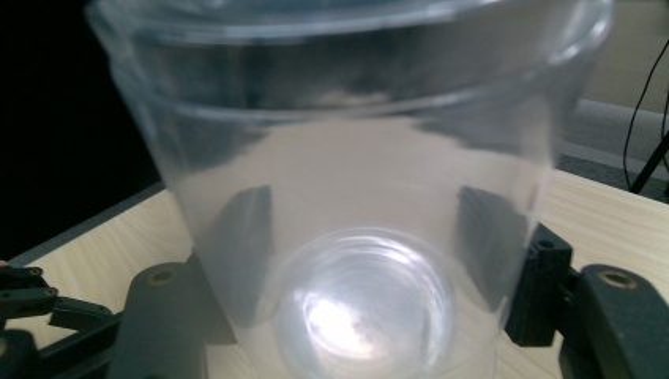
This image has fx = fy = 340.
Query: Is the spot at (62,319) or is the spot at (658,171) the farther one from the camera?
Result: The spot at (658,171).
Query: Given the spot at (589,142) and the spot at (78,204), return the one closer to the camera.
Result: The spot at (78,204).
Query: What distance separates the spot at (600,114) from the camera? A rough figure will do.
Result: 1.4 meters.
